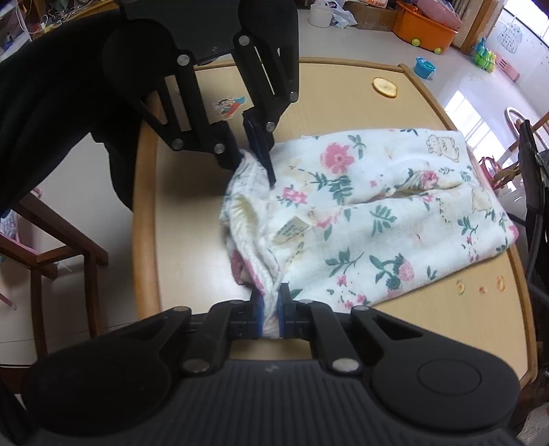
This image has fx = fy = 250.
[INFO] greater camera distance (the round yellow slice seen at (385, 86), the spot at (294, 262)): the round yellow slice seen at (385, 86)
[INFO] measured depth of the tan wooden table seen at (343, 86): 11.0 in
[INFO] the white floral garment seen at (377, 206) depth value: 7.2 in
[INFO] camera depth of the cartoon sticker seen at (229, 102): 9.8 in
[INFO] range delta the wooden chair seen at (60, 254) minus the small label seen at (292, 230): 12.9 in
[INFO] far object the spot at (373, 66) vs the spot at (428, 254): the spot at (373, 66)
